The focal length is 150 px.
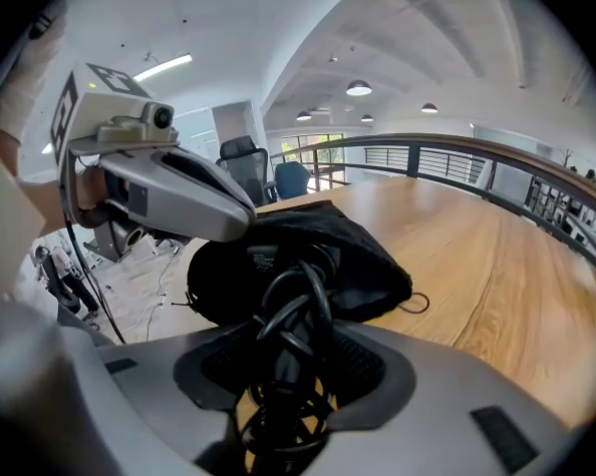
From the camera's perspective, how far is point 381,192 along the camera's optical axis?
1.535 feet

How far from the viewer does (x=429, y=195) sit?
1.338 ft

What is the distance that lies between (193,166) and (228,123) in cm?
458.8

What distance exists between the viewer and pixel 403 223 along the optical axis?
28.0cm

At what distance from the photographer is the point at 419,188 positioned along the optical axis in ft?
1.57

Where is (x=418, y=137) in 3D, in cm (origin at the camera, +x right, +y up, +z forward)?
(65.1, 55.0, 61.1)

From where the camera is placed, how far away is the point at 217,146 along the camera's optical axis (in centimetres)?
275.6

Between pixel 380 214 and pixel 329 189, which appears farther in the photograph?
pixel 329 189

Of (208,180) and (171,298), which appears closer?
(208,180)

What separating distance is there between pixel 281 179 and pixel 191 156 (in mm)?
1618

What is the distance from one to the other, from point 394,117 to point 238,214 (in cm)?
710.8

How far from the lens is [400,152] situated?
4.77 meters

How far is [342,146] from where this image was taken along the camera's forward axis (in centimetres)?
124.0

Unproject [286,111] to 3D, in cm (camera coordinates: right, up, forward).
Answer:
(-39.1, 442.4, 444.8)

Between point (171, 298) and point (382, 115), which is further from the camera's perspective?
point (382, 115)

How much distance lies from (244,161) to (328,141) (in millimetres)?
846

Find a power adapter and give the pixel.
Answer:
(262, 258)

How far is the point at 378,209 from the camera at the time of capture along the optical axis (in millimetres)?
352
